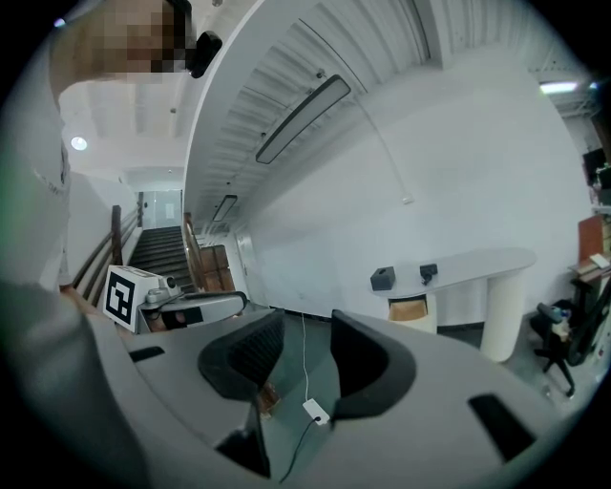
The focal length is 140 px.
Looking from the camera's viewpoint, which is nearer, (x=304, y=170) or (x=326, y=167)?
(x=326, y=167)

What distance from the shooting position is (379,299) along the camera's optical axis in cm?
136.5

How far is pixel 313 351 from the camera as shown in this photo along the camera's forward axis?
1393mm

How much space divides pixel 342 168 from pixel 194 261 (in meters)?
2.59

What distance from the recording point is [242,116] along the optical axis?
1141 millimetres

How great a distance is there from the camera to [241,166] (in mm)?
1974

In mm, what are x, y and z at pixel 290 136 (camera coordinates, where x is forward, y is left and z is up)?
(1206, 149, 1023)

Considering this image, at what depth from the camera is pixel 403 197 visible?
109.5 cm

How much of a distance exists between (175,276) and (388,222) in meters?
3.94

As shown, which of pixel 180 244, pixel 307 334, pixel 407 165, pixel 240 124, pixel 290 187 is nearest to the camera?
pixel 407 165

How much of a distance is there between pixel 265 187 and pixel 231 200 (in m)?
0.66

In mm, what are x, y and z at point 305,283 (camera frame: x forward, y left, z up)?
(2112, 3, -614)

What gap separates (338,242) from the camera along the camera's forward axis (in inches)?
64.12

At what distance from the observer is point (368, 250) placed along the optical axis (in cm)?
139.1

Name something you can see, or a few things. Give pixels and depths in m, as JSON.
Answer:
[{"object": "drawer", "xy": [408, 309], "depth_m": 0.768}]

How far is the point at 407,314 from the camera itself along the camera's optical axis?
772mm

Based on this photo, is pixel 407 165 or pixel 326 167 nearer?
pixel 407 165

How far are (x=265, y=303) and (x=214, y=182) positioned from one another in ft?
8.99
